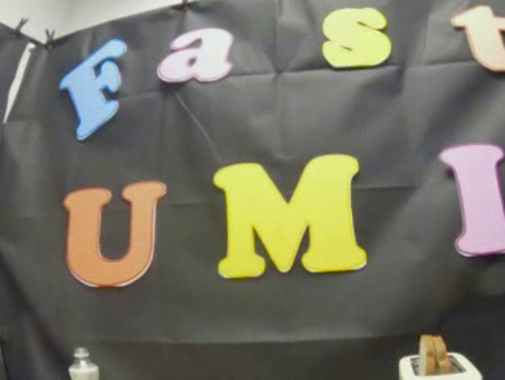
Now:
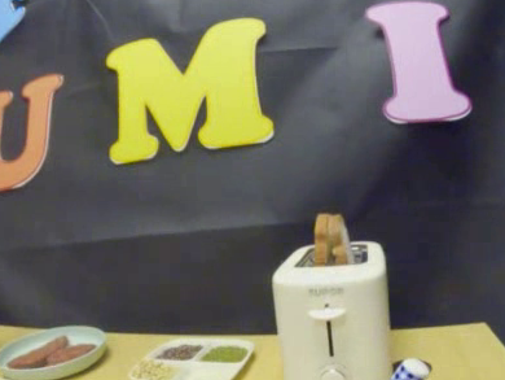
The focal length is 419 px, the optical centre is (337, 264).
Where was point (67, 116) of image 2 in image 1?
[173, 225]
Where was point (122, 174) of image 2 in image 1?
[229, 286]
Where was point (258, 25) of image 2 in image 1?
[352, 162]
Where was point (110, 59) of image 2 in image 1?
[217, 178]
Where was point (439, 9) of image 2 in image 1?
[497, 151]
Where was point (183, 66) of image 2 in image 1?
[287, 195]
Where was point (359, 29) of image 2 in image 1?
[433, 168]
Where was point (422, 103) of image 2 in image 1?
[485, 238]
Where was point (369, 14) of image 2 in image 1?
[442, 157]
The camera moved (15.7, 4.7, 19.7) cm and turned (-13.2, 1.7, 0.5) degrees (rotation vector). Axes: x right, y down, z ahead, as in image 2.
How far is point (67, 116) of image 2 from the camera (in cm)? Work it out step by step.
Match in image 1: (173, 225)
Lens distortion: too large to triangulate
Depth by eye: about 70.8 cm
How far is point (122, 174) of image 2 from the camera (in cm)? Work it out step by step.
Match in image 1: (229, 286)
Lens distortion: too large to triangulate
Depth by eye: about 72.9 cm
